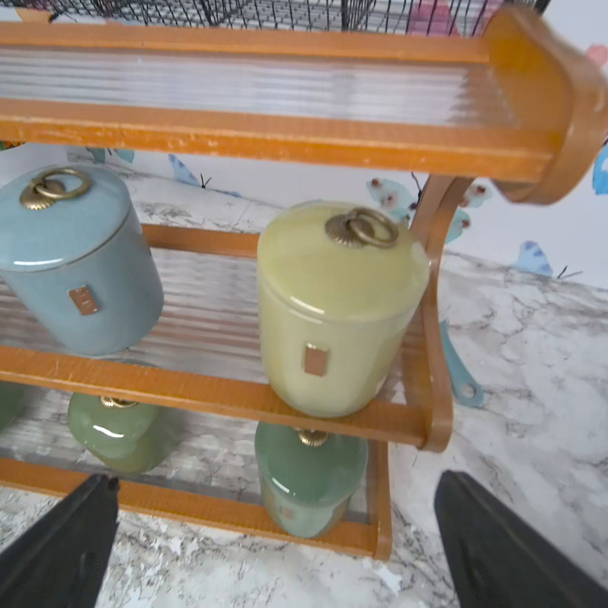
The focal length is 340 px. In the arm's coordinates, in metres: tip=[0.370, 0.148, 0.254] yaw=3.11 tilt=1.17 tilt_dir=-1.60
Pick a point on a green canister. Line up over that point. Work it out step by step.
Green canister: pixel (311, 463)
Where the gripper would land: (269, 574)
Gap right in the picture ≈ 0.028 m
Gap up in the picture ≈ 0.047 m
Picture right, in the arm's axes = (cos(yaw), sin(yaw)) = (cos(3.11), sin(3.11)) = (-1.000, 0.032)
Picture up, in the arm's axes = (-sin(yaw), cos(yaw)) = (-0.032, -1.000)
Move = gap right × picture right + gap up × picture up = 0.028 × (-1.000, 0.032) + 0.047 × (-0.032, -1.000) = (-0.030, -0.046) m
Goal = tip + move = (0.370, 0.148) + (-0.030, -0.046) = (0.340, 0.102) m
Distance to move = √((-0.030)² + (-0.046)²) = 0.055 m
Lined up before moving (within 0.02 m)? 0.055 ≥ 0.02, so no
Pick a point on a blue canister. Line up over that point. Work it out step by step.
Blue canister: pixel (58, 235)
Where the gripper would land: (269, 574)
Gap right in the picture ≈ -0.103 m
Gap up in the picture ≈ 0.105 m
Picture right, in the arm's axes = (cos(yaw), sin(yaw)) = (cos(3.11), sin(3.11)) = (-1.000, 0.032)
Picture up, in the arm's axes = (-sin(yaw), cos(yaw)) = (-0.032, -1.000)
Move = gap right × picture right + gap up × picture up = -0.103 × (-1.000, 0.032) + 0.105 × (-0.032, -1.000) = (0.100, -0.108) m
Goal = tip + move = (0.370, 0.148) + (0.100, -0.108) = (0.470, 0.040) m
Distance to move = √(0.100² + (-0.108)²) = 0.147 m
Lined up before moving (within 0.02 m)? 0.147 ≥ 0.02, so no
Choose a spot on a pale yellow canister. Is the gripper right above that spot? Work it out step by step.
Pale yellow canister: pixel (342, 264)
Where the gripper would land: (269, 574)
Gap right in the picture ≈ 0.030 m
Gap up in the picture ≈ 0.082 m
Picture right, in the arm's axes = (cos(yaw), sin(yaw)) = (cos(3.11), sin(3.11)) = (-1.000, 0.032)
Picture up, in the arm's axes = (-sin(yaw), cos(yaw)) = (-0.032, -1.000)
Move = gap right × picture right + gap up × picture up = 0.030 × (-1.000, 0.032) + 0.082 × (-0.032, -1.000) = (-0.033, -0.081) m
Goal = tip + move = (0.370, 0.148) + (-0.033, -0.081) = (0.337, 0.067) m
Distance to move = √((-0.033)² + (-0.081)²) = 0.087 m
Lined up (within 0.02 m)? 0.087 ≥ 0.02, so no
